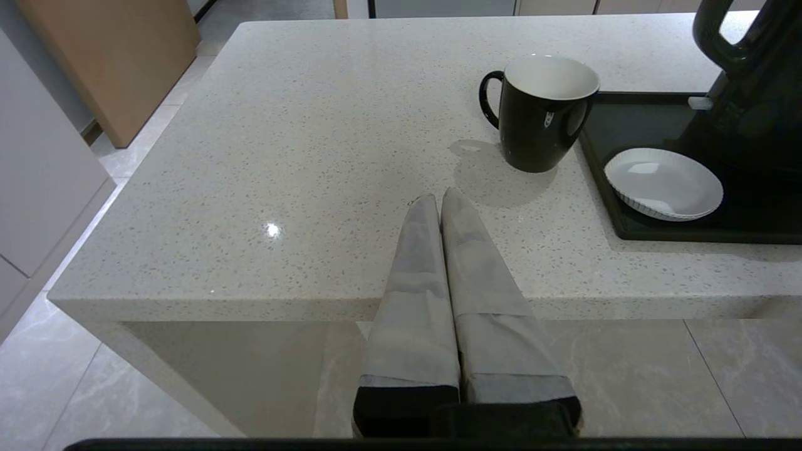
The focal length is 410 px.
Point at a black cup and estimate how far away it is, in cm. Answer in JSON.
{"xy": [549, 83], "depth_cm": 42.4}
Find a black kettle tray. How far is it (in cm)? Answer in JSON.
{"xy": [639, 119], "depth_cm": 49.8}
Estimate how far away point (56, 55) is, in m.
1.55
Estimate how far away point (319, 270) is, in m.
0.37
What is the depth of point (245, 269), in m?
0.37
